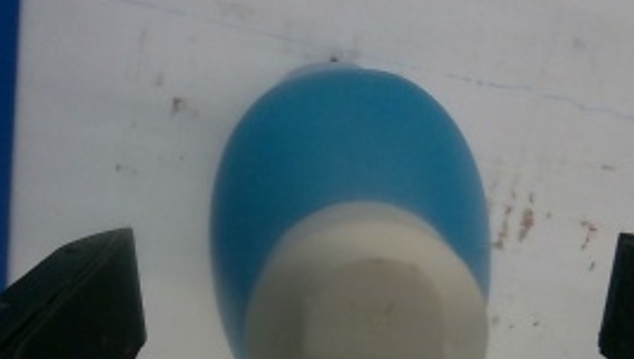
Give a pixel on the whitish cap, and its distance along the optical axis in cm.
<354, 253>, 6.2 cm

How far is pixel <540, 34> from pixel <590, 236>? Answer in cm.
10.9

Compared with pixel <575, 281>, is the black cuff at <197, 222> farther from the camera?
not visible

